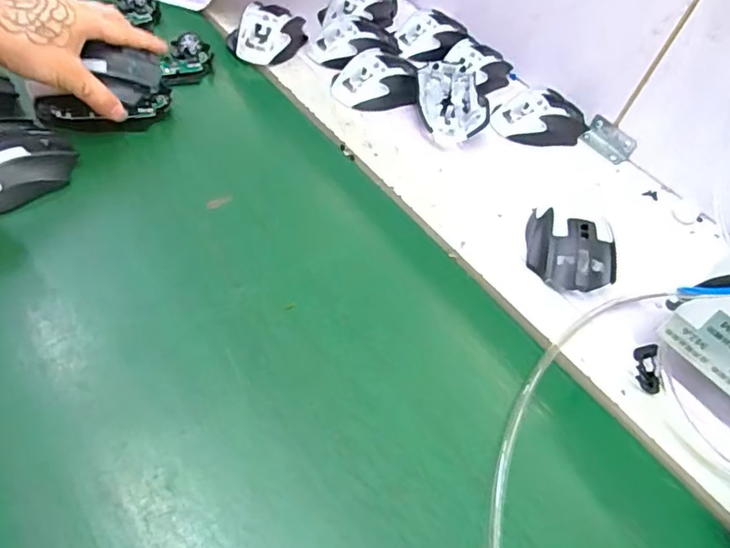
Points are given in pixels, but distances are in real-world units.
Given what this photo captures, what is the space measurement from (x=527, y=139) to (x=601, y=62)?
0.391 feet

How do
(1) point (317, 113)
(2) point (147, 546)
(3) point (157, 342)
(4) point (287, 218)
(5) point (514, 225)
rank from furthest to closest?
(1) point (317, 113) > (5) point (514, 225) > (4) point (287, 218) > (3) point (157, 342) > (2) point (147, 546)

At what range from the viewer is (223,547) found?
309 millimetres

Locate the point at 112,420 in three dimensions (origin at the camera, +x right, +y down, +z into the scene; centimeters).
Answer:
(-15.7, 9.1, 34.1)

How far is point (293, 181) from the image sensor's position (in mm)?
504

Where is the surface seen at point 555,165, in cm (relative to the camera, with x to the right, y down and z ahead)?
(21.2, -12.1, 61.5)

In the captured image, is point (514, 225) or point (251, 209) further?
point (514, 225)

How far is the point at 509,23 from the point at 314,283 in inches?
18.54

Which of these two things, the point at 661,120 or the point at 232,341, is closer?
the point at 232,341

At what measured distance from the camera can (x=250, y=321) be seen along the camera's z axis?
0.41m

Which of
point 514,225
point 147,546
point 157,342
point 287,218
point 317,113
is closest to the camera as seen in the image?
point 147,546

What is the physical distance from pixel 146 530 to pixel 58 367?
4.80 inches

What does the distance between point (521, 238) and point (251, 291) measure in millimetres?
257

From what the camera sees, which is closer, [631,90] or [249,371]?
[249,371]

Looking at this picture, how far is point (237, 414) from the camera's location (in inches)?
14.28

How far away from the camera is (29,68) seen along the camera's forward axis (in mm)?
422

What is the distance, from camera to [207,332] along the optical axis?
1.298ft

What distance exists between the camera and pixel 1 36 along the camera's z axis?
398mm

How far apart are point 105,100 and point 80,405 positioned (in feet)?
0.87

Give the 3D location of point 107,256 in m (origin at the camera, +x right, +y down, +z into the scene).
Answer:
(-0.196, -0.013, 0.416)

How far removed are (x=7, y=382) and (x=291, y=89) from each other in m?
0.41

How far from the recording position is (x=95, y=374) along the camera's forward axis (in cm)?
35.7

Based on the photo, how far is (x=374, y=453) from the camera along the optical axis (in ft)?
1.19
